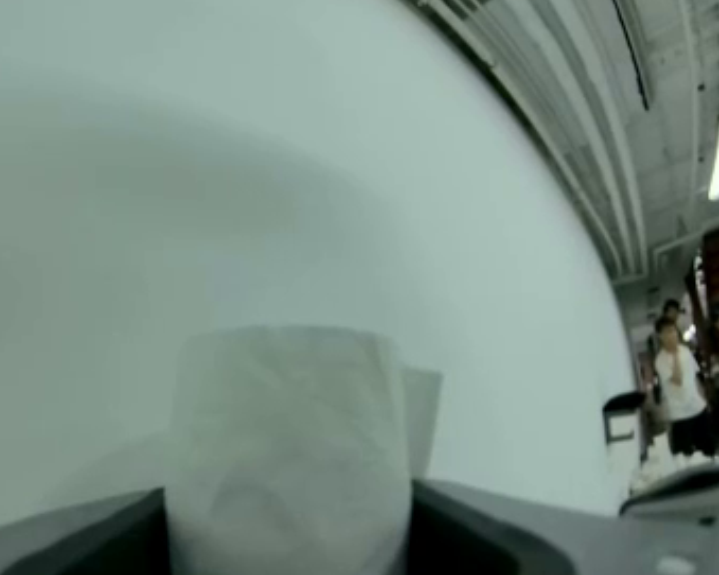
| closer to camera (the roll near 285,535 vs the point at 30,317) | the roll near 285,535 |
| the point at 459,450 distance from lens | 28.0 centimeters |
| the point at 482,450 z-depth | 31.2 centimeters |
